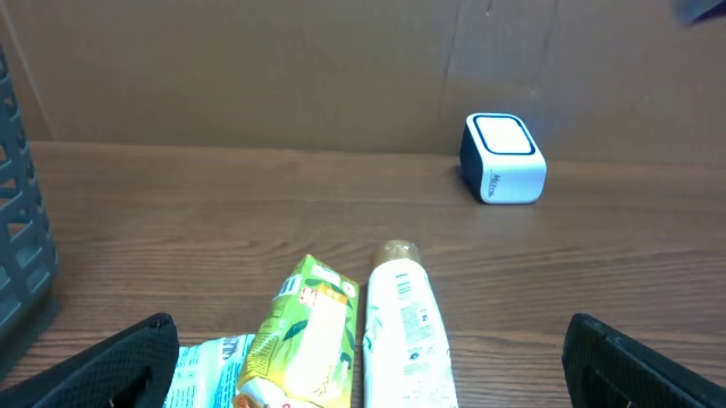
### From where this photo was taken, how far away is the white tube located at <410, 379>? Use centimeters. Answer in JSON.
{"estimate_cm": 23}

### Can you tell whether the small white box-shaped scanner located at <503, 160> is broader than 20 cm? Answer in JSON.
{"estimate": false}

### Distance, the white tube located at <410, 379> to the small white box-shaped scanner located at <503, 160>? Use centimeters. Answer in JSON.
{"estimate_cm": 34}

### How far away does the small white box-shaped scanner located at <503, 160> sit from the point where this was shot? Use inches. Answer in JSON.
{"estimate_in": 19}

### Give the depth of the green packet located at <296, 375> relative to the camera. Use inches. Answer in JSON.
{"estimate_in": 9}

